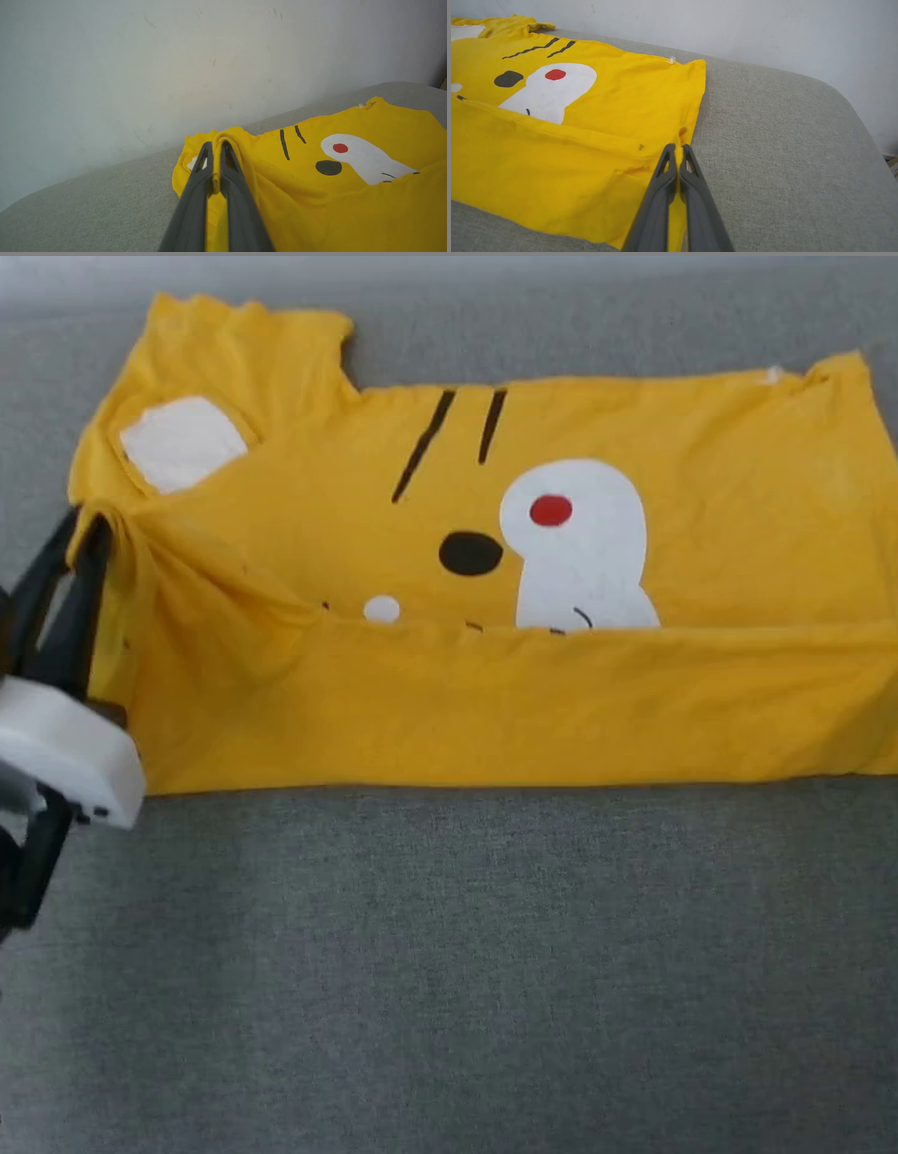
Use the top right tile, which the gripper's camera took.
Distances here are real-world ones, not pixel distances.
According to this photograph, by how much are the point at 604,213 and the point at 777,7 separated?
46.4 cm

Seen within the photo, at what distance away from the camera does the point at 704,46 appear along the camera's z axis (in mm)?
457

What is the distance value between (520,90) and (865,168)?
43.2 cm

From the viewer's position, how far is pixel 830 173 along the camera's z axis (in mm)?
201

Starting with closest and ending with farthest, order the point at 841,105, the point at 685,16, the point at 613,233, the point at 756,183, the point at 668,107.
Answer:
the point at 613,233 < the point at 756,183 < the point at 668,107 < the point at 841,105 < the point at 685,16

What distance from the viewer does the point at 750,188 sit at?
0.176m

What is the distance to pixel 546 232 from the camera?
0.423 ft

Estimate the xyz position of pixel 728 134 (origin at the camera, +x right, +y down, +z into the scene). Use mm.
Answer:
(64, 10, 215)

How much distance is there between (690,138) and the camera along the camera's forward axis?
19.2 centimetres

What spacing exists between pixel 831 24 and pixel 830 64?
0.346ft

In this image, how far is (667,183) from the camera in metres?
0.075

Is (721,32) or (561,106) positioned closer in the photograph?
(561,106)

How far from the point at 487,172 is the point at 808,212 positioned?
28.3 cm

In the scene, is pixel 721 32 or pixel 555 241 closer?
pixel 555 241

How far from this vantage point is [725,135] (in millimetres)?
215

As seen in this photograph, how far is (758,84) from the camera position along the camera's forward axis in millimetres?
300

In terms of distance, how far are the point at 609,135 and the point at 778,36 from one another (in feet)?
1.425

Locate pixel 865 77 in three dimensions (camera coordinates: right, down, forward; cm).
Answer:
(48.5, -12.2, 43.4)

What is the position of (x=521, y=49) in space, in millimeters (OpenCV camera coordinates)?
(-225, -112, 266)

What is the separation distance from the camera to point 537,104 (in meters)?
0.201

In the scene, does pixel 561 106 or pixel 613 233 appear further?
pixel 561 106

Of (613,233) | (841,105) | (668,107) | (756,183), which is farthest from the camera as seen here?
(841,105)

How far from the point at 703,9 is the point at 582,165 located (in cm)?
39.9
